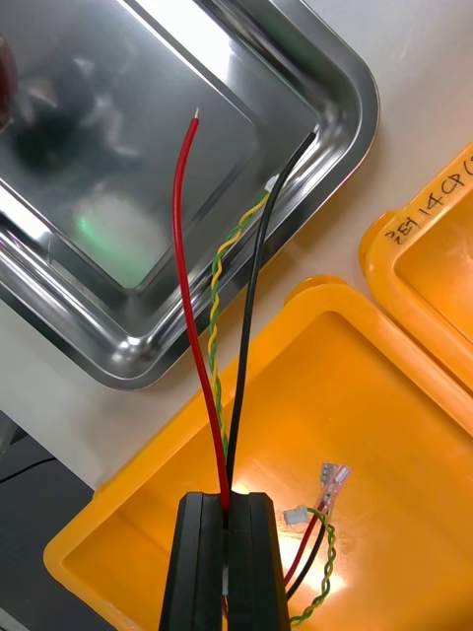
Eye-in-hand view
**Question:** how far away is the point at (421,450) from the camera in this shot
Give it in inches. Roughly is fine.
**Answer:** Maybe 11 in.

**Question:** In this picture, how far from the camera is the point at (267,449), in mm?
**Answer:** Roughly 306 mm from the viewpoint.

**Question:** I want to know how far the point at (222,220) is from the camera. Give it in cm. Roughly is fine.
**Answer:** 26 cm from the camera.

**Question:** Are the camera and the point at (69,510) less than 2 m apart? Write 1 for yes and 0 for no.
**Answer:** 1

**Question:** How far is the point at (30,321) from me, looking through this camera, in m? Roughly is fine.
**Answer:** It's roughly 0.28 m from the lens.

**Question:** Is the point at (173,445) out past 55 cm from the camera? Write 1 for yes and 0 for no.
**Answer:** 0

